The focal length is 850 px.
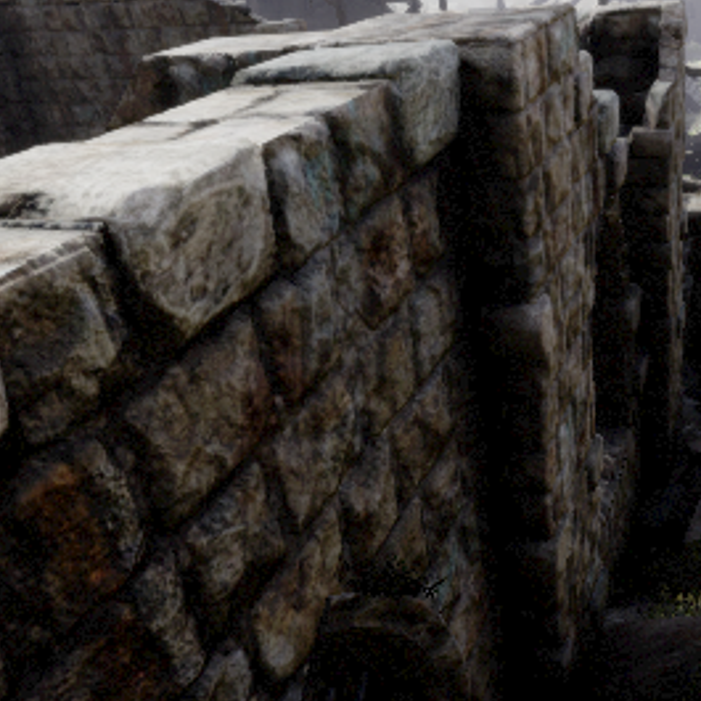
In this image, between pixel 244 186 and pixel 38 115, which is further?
pixel 38 115

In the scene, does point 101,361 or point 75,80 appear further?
point 75,80

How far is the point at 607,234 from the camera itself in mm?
8115

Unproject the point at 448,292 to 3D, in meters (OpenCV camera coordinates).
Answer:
(0.52, -0.29, 4.27)

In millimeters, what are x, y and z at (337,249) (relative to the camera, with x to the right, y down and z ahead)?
(-25, -381, 3287)

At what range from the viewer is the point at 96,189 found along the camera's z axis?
239 cm

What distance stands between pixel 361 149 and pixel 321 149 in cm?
30

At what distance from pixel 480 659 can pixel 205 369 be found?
3.32 m

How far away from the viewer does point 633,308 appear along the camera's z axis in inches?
348

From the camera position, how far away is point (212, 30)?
16777 millimetres

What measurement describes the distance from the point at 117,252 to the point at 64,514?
0.66 metres

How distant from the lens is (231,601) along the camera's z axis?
287 cm

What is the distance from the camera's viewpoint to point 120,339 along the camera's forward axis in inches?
93.1

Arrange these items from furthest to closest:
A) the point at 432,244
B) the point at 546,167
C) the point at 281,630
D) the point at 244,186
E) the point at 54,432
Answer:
the point at 546,167 > the point at 432,244 > the point at 281,630 > the point at 244,186 > the point at 54,432

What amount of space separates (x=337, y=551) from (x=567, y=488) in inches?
98.9

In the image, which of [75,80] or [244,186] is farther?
[75,80]

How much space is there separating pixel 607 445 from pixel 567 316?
461cm

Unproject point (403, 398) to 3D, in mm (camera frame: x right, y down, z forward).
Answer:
(265, 217, 3894)

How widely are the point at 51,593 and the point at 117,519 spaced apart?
0.81 feet

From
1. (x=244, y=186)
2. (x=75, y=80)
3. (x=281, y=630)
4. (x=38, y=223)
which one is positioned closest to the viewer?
(x=38, y=223)

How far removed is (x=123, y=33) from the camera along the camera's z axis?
17.8 metres

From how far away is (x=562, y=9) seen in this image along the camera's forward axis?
15.4 feet

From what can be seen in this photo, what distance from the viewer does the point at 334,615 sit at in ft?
11.7
